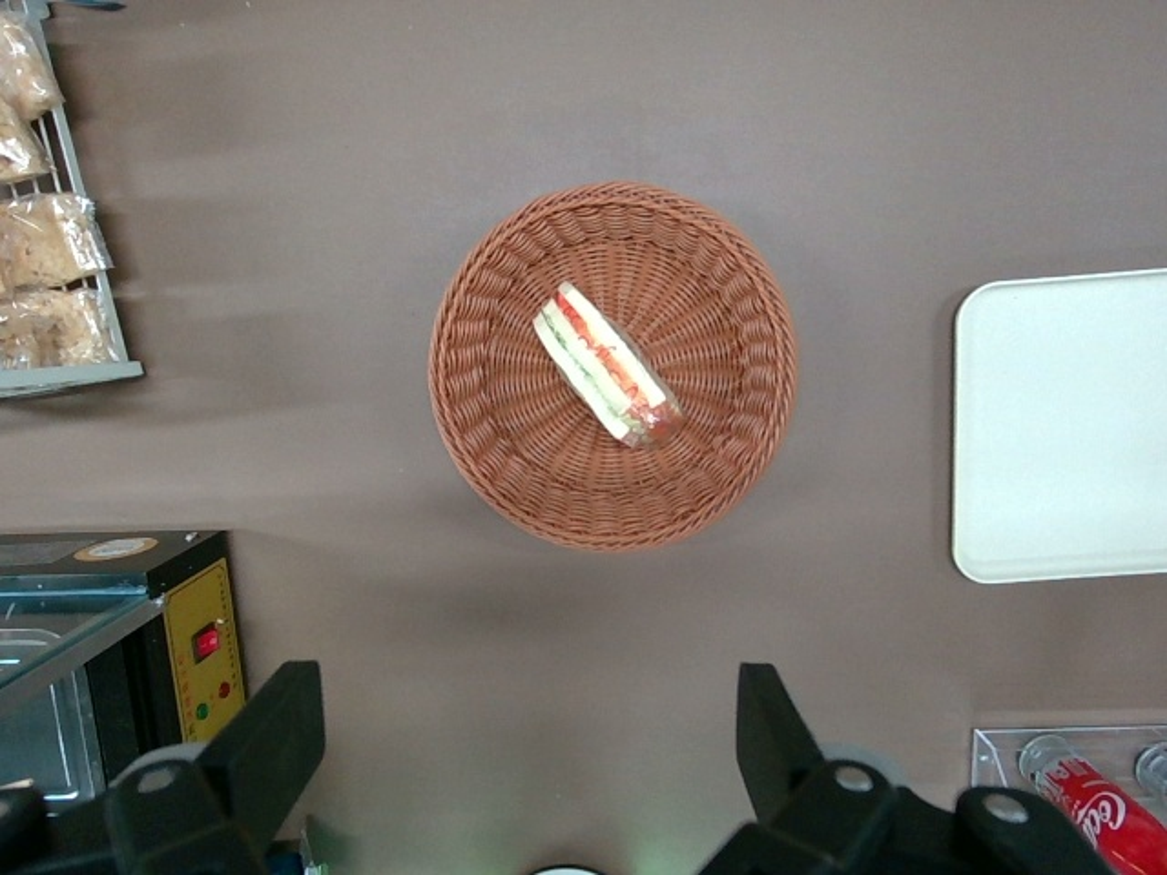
the basket - width: 11 inches
the basket near x=493, y=438 to the black machine near x=185, y=638 straight line: 12 inches
